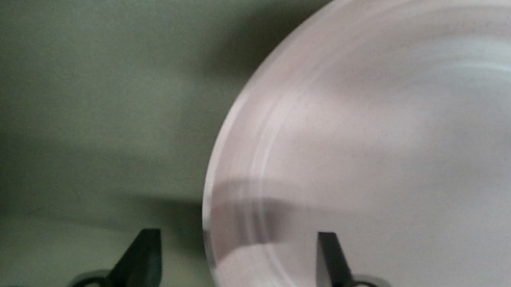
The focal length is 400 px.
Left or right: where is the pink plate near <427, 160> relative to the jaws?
right
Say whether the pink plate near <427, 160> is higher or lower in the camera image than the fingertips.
higher
